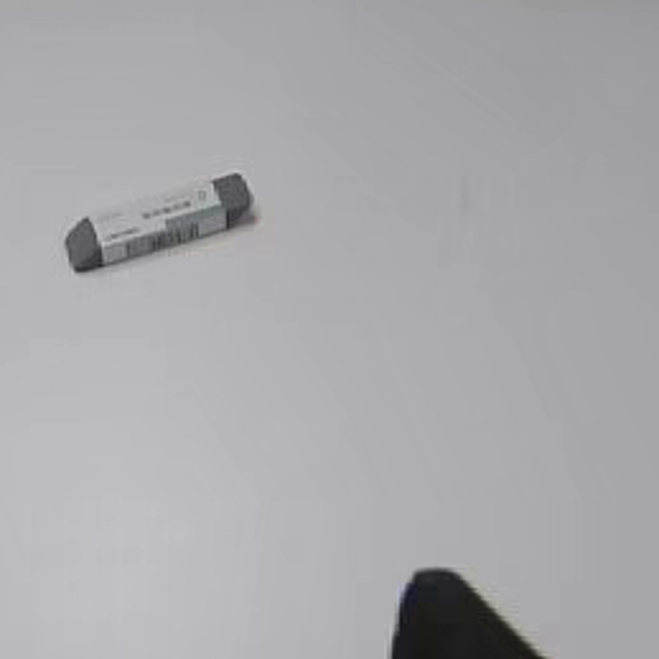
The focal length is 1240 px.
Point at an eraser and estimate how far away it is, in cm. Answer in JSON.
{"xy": [207, 207], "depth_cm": 41.8}
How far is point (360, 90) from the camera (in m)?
0.456
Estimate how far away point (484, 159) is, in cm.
43.5
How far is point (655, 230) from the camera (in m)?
0.414
